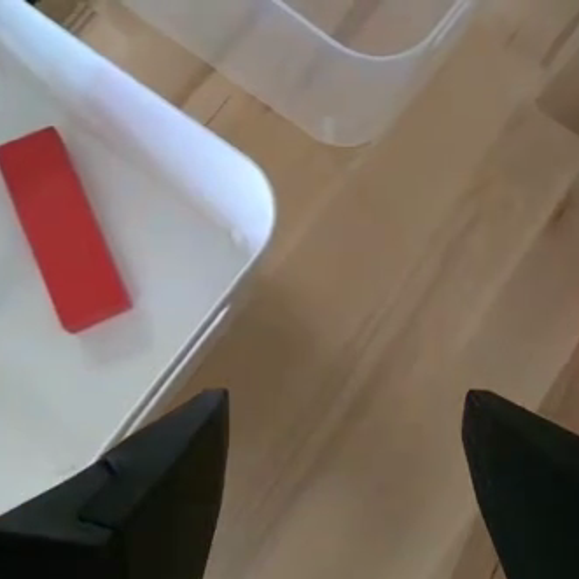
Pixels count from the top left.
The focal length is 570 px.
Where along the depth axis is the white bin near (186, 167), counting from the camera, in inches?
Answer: I'd say 8.8 inches.
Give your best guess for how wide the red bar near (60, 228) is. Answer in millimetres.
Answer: Looks like 30 millimetres.
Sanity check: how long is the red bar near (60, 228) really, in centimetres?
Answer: About 9.3 centimetres.
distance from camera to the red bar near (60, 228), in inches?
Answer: Estimated at 9.7 inches.
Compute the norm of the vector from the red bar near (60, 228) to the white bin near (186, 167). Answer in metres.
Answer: Somewhere around 0.067 metres.
